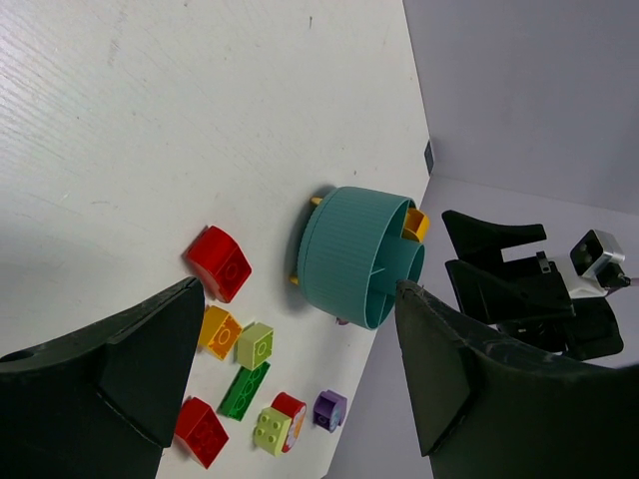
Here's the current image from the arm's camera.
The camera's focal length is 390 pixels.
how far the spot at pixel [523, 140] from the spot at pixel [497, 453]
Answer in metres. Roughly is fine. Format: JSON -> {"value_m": 0.74}
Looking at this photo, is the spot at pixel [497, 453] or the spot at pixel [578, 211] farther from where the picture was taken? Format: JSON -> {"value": "spot at pixel [578, 211]"}
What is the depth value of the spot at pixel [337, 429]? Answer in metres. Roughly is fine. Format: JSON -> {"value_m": 0.76}
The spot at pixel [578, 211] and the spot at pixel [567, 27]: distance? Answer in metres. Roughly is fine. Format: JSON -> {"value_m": 0.47}
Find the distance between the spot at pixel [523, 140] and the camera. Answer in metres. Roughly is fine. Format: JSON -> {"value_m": 0.68}
